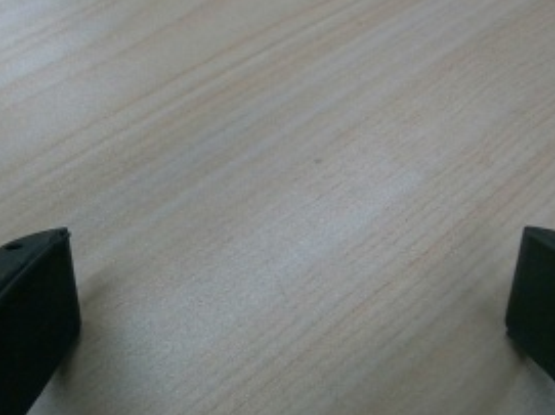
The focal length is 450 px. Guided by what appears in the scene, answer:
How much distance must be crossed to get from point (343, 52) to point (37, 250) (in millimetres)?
109

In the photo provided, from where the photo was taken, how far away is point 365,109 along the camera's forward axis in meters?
0.133

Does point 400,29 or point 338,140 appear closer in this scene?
point 338,140

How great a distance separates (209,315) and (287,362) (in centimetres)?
2.0

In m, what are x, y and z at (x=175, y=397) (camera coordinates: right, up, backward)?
(-0.022, -0.041, -0.093)

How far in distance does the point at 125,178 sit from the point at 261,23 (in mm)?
69

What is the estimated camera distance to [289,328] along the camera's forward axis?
4.02 inches

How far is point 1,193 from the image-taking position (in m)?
0.110

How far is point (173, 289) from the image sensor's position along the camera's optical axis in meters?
0.104

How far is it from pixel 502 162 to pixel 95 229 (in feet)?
0.368

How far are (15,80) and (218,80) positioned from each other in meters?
0.059

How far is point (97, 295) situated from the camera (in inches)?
3.98

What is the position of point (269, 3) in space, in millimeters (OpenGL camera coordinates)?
(-3, 69, -150)

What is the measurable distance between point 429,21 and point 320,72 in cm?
4.6

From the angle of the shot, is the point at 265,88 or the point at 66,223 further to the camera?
the point at 265,88

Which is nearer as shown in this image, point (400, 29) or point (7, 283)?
point (7, 283)

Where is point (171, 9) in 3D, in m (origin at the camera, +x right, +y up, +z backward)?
(-0.035, 0.065, -0.145)

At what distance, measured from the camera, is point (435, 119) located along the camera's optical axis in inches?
5.25

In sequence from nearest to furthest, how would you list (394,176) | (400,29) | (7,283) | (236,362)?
(7,283), (236,362), (394,176), (400,29)

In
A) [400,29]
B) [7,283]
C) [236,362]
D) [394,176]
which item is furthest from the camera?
[400,29]

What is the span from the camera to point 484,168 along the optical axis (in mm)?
127

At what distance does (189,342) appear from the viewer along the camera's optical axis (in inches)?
3.88

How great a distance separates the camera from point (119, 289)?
0.336ft
